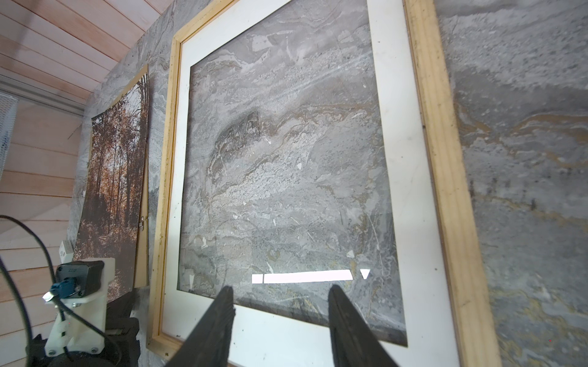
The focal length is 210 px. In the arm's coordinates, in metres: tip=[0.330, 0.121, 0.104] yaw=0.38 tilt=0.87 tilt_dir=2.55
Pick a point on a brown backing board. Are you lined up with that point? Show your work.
Brown backing board: pixel (466, 277)
Going straight down, the gripper lands at: (339, 265)
Offset right in the image ≈ 0.077 m
Offset up in the image ≈ 0.002 m
Image right, in the arm's axes = (cos(yaw), sin(yaw)) = (cos(0.38), sin(0.38)) = (0.929, 0.371)
Image up, in the arm's axes = (-sin(yaw), cos(yaw)) = (-0.371, 0.929)
Move = offset right × image right + offset up × image up = 0.077 × (0.929, 0.371) + 0.002 × (-0.371, 0.929) = (0.071, 0.030) m
Goal = tip + move = (0.330, 0.121) + (0.071, 0.030) = (0.401, 0.151) m
Distance to move = √(0.071² + 0.030²) = 0.077 m
Lined up (within 0.02 m)? 0.077 ≥ 0.02, so no
